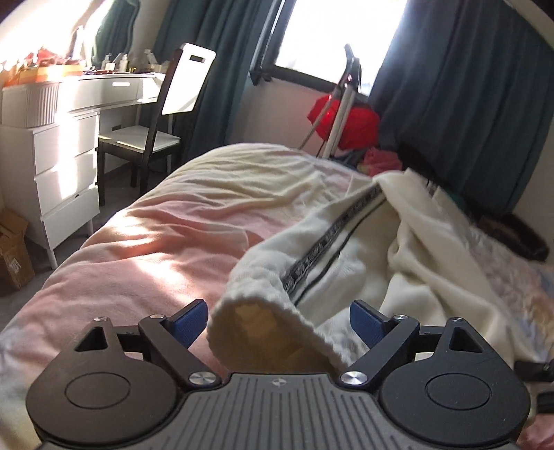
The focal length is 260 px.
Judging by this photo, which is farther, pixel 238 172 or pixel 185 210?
pixel 238 172

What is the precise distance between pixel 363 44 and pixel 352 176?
142.6 cm

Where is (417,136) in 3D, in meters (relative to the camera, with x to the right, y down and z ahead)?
(0.935, -0.713, 1.458)

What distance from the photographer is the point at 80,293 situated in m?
0.163

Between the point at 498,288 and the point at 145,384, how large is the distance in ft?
2.263

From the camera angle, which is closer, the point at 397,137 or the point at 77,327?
the point at 77,327

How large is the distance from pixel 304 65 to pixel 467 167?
135.8cm

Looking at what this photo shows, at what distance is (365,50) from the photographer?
1.312 m

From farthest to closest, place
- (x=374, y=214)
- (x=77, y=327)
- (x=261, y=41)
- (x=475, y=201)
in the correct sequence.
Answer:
1. (x=475, y=201)
2. (x=261, y=41)
3. (x=374, y=214)
4. (x=77, y=327)

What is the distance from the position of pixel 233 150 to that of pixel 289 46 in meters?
1.463

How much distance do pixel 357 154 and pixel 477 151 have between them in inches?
37.60

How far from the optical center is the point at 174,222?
27.8 cm

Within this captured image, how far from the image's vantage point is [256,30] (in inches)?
48.20

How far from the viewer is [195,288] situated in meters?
0.212

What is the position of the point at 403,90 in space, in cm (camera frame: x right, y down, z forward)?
(78.6, -95.4, 128.0)

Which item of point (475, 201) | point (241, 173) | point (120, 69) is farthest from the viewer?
point (475, 201)

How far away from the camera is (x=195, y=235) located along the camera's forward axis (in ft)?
0.881

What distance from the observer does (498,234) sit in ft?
3.425

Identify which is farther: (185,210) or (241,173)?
(241,173)

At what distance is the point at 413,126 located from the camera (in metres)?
1.416

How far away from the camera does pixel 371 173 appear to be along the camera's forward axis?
1343 millimetres

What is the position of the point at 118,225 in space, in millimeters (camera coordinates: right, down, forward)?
(-191, -20, 263)

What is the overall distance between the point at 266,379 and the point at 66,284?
8.39 inches
